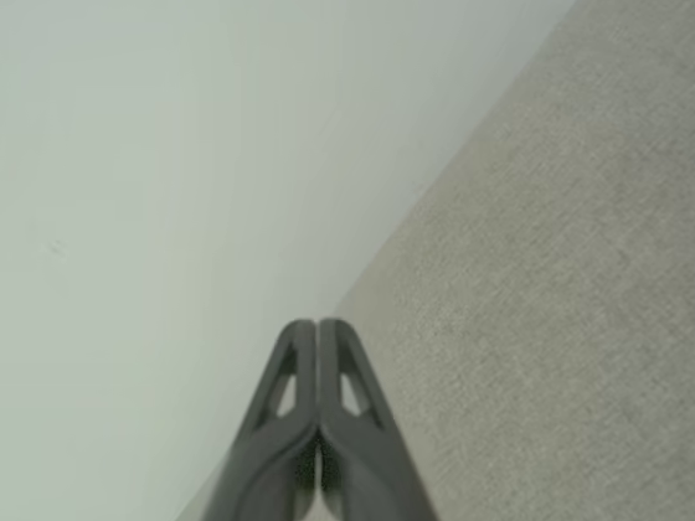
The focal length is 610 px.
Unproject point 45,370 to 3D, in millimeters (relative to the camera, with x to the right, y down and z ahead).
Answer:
(-400, 143, 767)

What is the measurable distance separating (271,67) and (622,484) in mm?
511

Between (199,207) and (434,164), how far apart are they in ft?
0.850

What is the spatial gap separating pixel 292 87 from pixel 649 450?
50.4 cm

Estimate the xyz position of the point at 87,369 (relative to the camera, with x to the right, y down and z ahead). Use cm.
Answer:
(-34.3, 14.1, 76.8)

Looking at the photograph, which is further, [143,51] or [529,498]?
[143,51]

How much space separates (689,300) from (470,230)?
0.151 m

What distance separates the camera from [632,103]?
27.6cm

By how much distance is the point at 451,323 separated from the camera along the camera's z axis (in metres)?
0.311

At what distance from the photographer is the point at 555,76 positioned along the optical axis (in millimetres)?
354

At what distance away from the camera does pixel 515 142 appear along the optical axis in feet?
1.153

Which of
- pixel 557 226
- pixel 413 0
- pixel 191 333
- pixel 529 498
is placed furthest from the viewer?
pixel 191 333

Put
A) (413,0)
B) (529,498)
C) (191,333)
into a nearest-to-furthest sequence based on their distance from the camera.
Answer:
(529,498) < (413,0) < (191,333)

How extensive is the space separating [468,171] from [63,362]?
611mm

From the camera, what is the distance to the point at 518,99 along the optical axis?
0.381 metres

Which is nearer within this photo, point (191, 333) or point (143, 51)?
point (143, 51)

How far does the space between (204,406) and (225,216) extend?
289 millimetres

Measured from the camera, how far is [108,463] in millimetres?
858

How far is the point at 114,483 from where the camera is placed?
0.880m

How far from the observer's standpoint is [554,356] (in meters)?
0.238

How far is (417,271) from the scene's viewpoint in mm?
378

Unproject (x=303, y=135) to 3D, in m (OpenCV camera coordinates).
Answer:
(-0.047, -0.129, 0.633)
